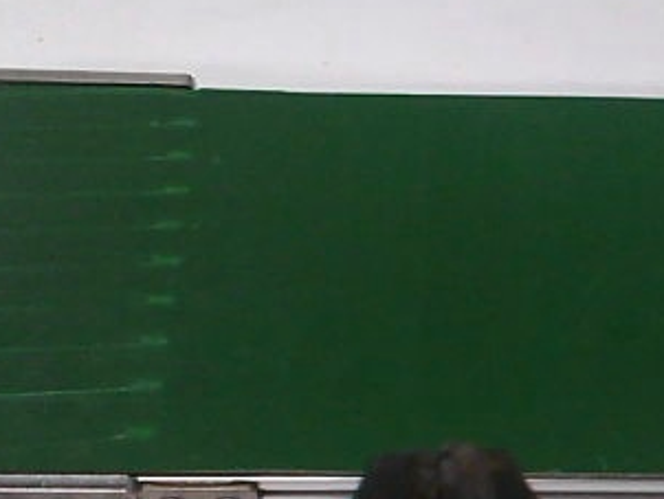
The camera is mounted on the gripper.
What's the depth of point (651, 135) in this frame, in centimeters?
37.7cm
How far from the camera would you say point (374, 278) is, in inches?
13.6in
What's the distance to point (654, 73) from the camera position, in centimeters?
48.8cm
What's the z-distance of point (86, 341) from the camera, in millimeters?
336mm
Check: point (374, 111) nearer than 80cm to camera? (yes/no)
yes
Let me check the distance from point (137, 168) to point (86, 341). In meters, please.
0.068m
